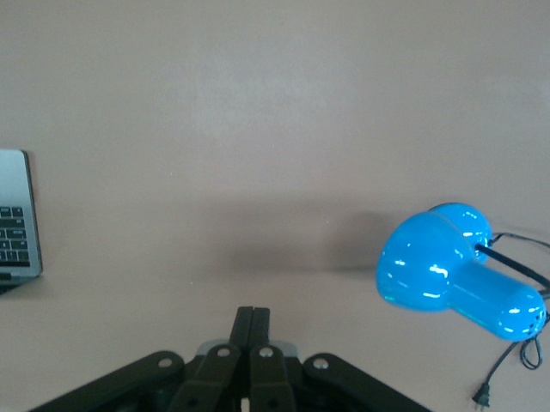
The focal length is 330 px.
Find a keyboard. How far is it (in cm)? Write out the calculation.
Location: (14, 246)
Opposite edges: (15, 207), (15, 266)
Size in the image = 266 − 207 = 59 px
Physical size ≈ 10.1 cm
Depth = focal length × physical size / size in the image = 330 × 10.1 / 59 = 56.5 cm
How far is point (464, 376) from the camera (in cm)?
62.8
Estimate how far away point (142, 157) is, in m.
0.532
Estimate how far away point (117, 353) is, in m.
0.598
